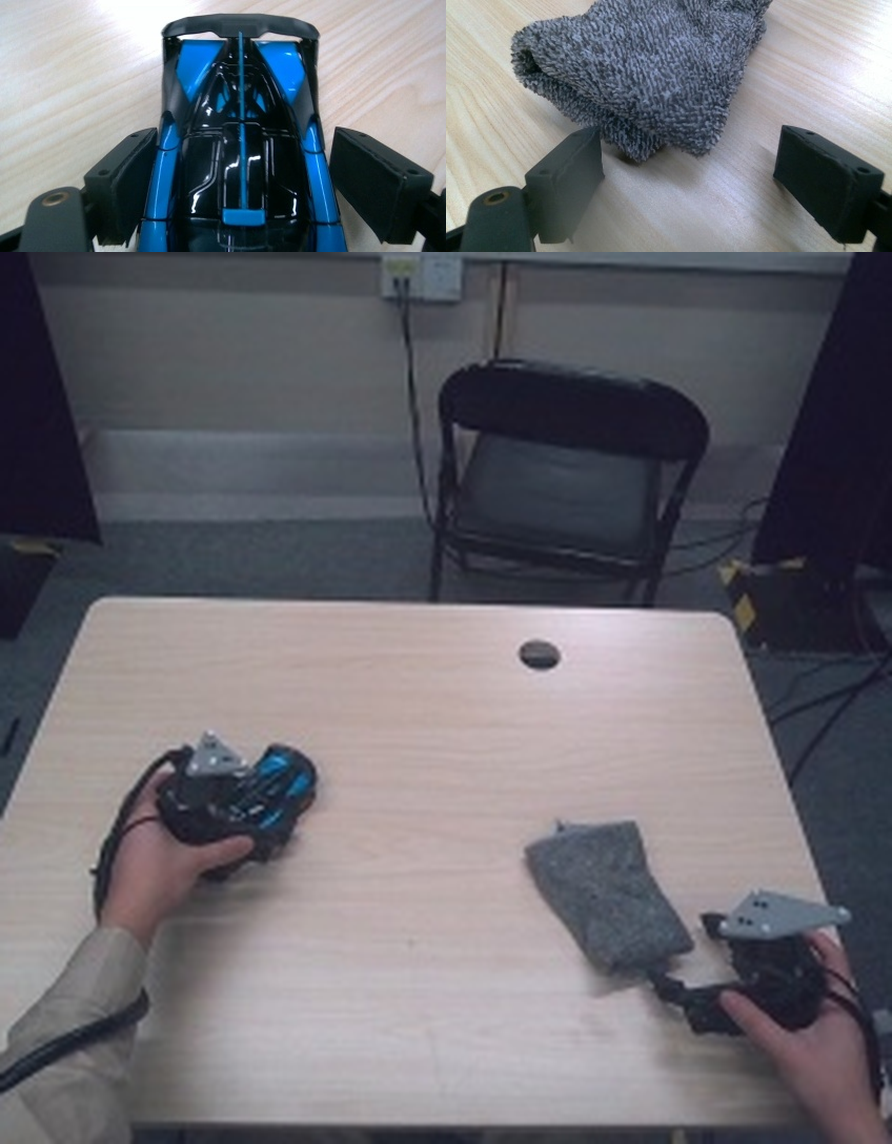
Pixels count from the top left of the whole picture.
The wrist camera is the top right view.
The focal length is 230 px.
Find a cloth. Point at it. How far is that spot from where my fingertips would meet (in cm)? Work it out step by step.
Where the fingertips would meet: at (687, 139), depth ≈ 11.2 cm
Cloth: at (646, 79), depth ≈ 8.0 cm
Forward = object depth − fingertip depth = 8.0 − 11.2 = -3.2 cm
Right of the fingertips ≈ -1.7 cm
Down from the fingertips ≈ -2.3 cm
Straight-line distance = √(forward² + right² + down²) = √((-3.2)² + (-1.7)² + (-2.3)²) = 4.3 cm
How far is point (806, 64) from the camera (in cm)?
13.4
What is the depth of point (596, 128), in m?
0.08
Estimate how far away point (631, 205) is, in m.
0.10
